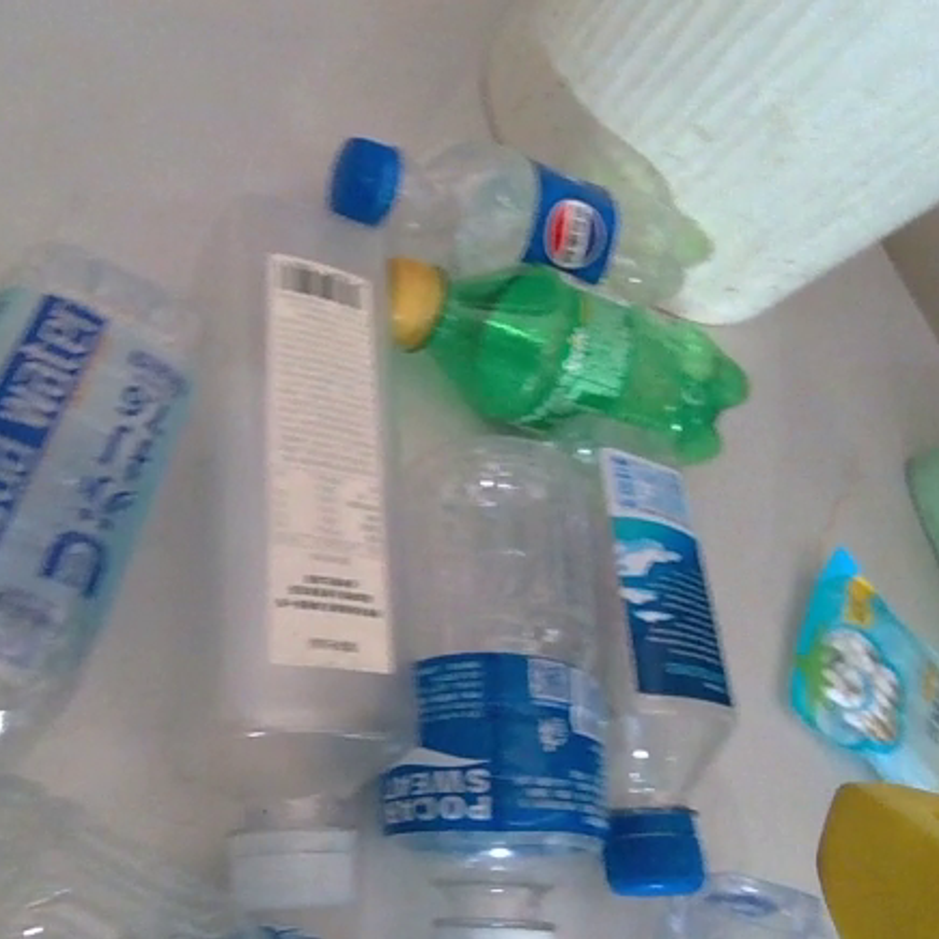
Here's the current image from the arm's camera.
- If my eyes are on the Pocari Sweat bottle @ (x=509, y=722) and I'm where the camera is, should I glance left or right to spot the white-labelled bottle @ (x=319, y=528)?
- Left.
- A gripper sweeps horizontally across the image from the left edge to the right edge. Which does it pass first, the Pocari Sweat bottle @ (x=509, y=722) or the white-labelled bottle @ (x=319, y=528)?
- The white-labelled bottle.
